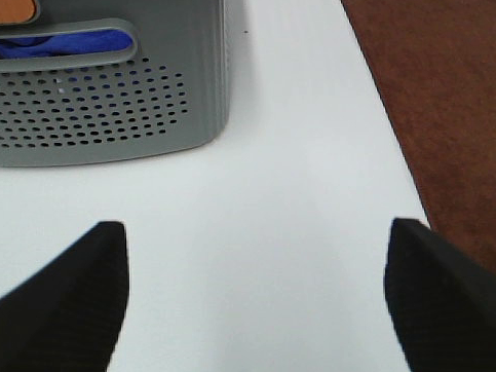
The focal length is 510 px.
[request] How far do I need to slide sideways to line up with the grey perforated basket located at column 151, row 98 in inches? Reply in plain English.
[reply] 3.0 inches to the left, roughly.
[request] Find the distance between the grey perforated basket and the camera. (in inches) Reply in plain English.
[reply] Estimated at 15.4 inches.
